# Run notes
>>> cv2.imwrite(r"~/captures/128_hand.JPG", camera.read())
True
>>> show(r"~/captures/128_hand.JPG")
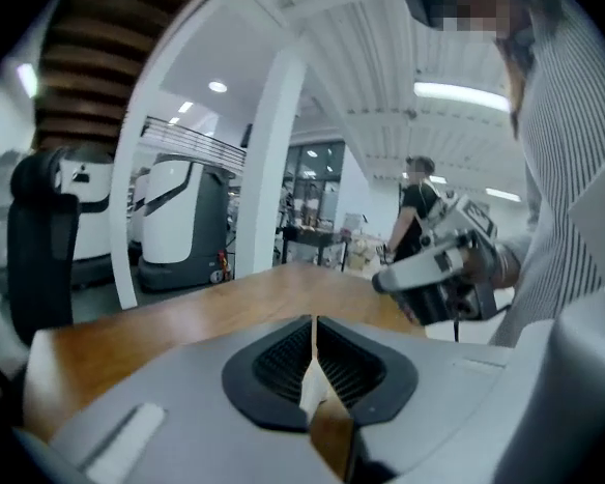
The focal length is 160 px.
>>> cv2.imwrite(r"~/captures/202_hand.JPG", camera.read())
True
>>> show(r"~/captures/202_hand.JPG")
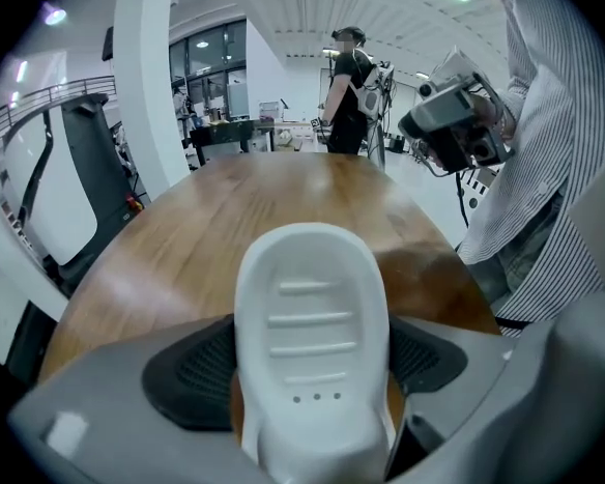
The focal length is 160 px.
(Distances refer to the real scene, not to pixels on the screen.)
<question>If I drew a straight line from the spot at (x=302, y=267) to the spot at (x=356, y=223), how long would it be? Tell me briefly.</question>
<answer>Straight line: 140 mm.</answer>
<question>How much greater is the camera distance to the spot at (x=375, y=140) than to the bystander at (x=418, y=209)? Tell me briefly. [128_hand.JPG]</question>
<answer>Something like 1831 mm.</answer>
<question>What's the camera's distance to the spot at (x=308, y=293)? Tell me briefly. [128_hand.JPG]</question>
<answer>About 470 mm from the camera.</answer>
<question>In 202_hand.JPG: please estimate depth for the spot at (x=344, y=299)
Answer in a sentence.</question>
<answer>Its depth is about 94 mm.</answer>
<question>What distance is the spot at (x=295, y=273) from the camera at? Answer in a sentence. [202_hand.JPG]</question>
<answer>The spot at (x=295, y=273) sits about 97 mm away.</answer>
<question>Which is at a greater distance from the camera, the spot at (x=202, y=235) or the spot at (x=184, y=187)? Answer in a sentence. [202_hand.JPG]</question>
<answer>The spot at (x=184, y=187) is the farther one.</answer>
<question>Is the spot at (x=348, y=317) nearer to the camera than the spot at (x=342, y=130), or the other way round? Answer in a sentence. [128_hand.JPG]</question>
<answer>The closer one is the spot at (x=348, y=317).</answer>
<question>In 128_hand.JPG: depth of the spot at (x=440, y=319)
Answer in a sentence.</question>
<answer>Its depth is about 135 mm.</answer>
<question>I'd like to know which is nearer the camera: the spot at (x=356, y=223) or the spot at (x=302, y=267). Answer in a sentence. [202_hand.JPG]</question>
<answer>The nearer one is the spot at (x=302, y=267).</answer>
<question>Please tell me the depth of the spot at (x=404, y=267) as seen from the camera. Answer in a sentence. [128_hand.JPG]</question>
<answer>I'd estimate 132 mm.</answer>
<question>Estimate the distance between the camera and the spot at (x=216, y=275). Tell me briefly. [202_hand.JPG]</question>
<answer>Looks like 142 mm.</answer>
